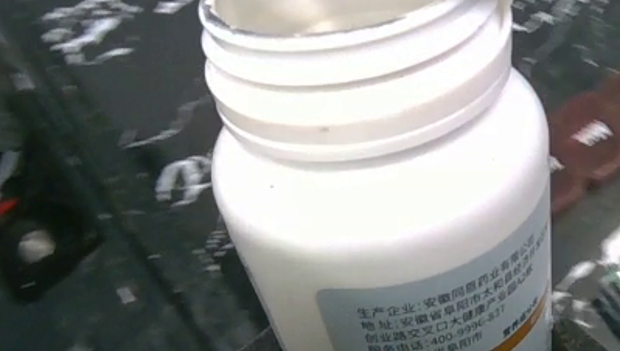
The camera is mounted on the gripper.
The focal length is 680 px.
nearer the camera, the white pill bottle located at [398, 208] or the spot at [162, 123] = white pill bottle located at [398, 208]
the spot at [244, 337] camera depth (m) = 0.383
line length the white pill bottle located at [398, 208] to the spot at [52, 3] (m) = 0.474
camera-nearest of the spot at [347, 280] and the spot at [52, 3] = spot at [347, 280]
